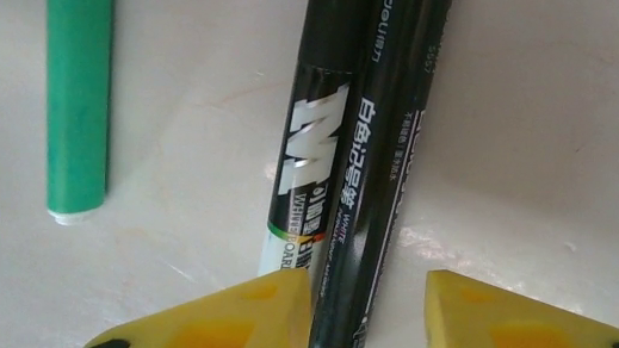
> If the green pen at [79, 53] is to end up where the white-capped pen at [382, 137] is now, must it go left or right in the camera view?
right
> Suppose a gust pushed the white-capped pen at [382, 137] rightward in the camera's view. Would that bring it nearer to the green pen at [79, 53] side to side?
no
